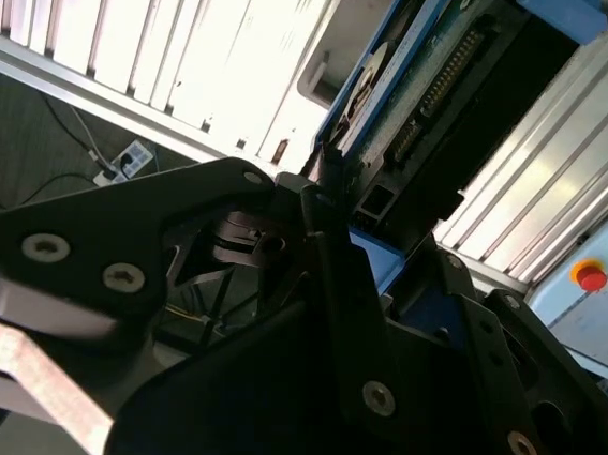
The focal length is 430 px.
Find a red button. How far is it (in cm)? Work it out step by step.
Pixel: (591, 277)
Endpoints: (582, 269), (601, 288)
Apparent size = sqrt((601 - 582)^2 + (288 - 269)^2) = 27 px
Real size: about 3.0 cm
Distance = focal length * real size / apparent size = 430 * 3.0 / 27 = 47.8 cm
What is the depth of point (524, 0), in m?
0.09
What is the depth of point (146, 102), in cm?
43.1
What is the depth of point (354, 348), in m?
0.07
